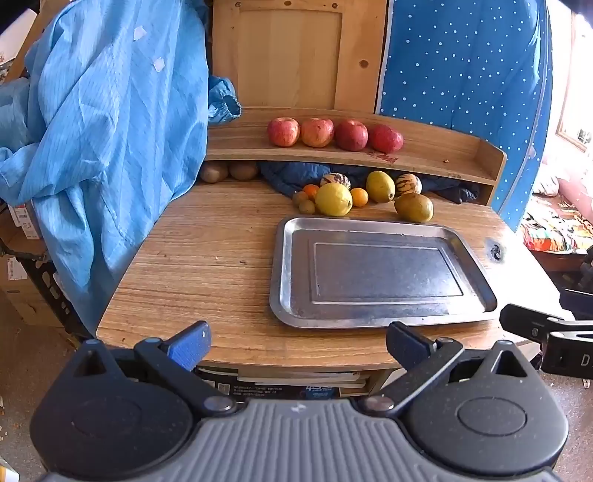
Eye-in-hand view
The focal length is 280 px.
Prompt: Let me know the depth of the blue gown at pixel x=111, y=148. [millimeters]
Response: Maybe 265 millimeters.

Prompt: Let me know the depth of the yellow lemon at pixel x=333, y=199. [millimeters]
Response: Maybe 410 millimeters.

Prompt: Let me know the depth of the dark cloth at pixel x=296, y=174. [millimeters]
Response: Maybe 483 millimeters.

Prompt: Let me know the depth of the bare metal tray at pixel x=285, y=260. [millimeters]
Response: Maybe 346 millimeters.

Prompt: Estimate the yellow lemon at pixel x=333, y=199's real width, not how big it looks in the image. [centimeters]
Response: I'd say 5.9 centimeters.

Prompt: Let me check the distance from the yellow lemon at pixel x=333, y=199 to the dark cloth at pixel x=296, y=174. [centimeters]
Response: About 11.0 centimeters apart.

